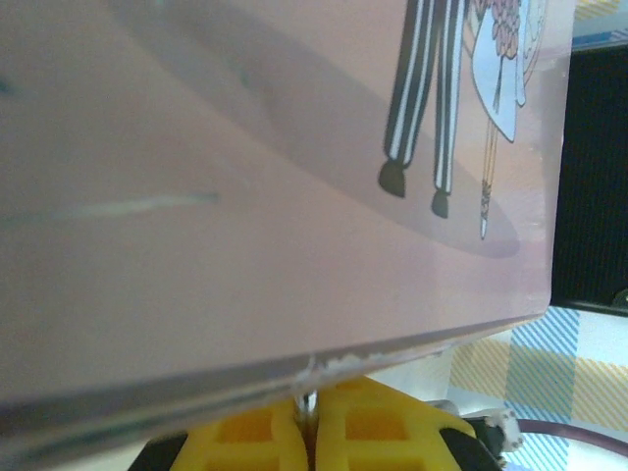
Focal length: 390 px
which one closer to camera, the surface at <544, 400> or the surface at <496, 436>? the surface at <496, 436>
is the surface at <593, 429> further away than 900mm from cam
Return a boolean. false
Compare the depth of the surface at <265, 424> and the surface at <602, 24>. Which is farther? the surface at <602, 24>
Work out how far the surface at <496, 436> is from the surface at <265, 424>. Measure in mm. approx. 201mm
